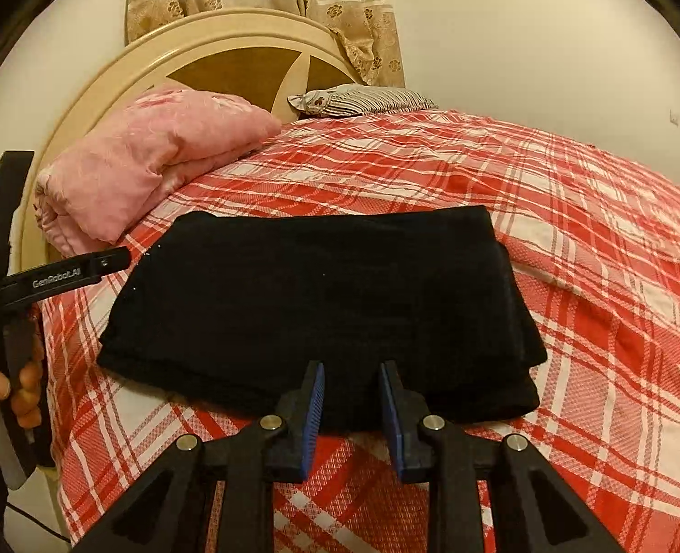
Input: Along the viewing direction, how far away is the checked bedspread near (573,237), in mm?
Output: 216mm from the camera.
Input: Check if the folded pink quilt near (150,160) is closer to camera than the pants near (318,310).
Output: no
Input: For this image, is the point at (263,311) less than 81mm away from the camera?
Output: no
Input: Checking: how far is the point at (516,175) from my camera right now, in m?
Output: Depth: 0.34m.
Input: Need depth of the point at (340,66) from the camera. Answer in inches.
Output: Close to 42in.
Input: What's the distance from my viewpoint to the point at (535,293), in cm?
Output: About 16cm from the camera.
